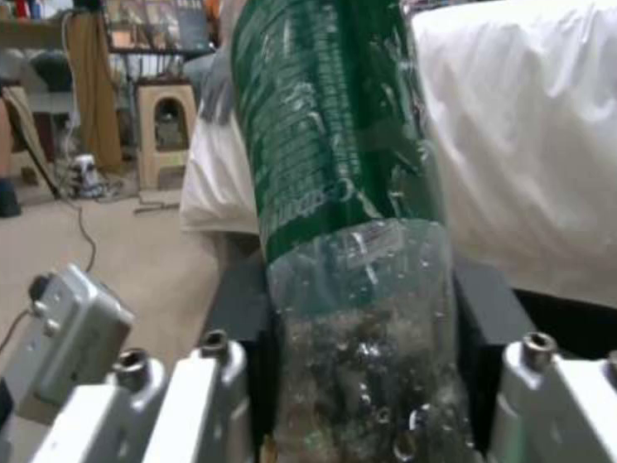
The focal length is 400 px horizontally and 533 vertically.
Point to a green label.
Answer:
(319, 101)

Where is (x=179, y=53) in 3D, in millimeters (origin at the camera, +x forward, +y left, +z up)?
(2282, 705, 733)

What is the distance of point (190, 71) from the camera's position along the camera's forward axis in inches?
89.43

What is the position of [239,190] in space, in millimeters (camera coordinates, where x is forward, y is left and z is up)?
(950, 157, 70)

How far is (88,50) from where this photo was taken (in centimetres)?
250.4

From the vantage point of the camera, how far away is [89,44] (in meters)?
2.50

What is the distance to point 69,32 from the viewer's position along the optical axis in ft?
8.22

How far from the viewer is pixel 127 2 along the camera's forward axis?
2.13 meters

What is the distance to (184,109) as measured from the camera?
7.528ft

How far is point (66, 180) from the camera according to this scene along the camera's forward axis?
2.15 meters

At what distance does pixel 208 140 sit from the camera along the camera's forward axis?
0.99 metres
